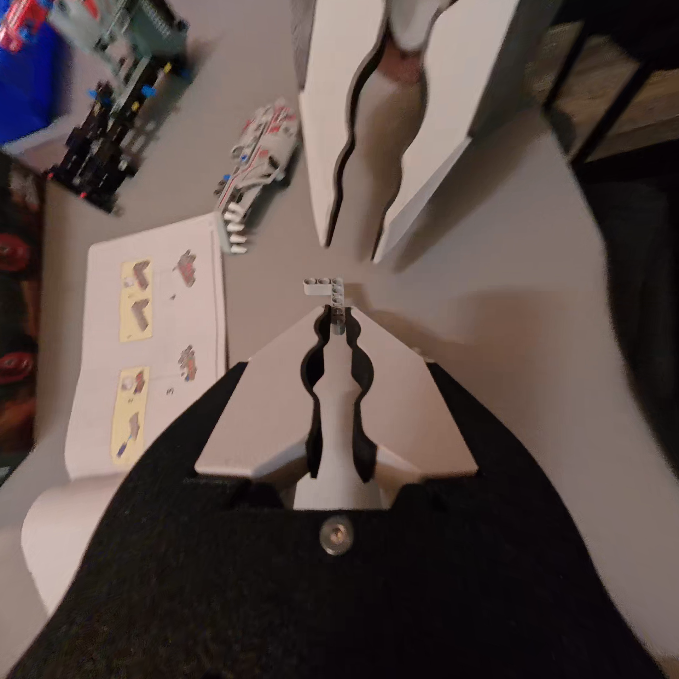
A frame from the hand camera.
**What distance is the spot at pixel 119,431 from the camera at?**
Estimated at 205 mm.

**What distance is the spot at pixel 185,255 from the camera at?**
Estimated at 230 mm.

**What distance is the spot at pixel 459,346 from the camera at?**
Estimated at 175 mm.

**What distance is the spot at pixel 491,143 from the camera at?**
Estimated at 197 mm.

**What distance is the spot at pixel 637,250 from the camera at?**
Estimated at 153 mm.

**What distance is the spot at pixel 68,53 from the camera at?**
Estimated at 317 mm.

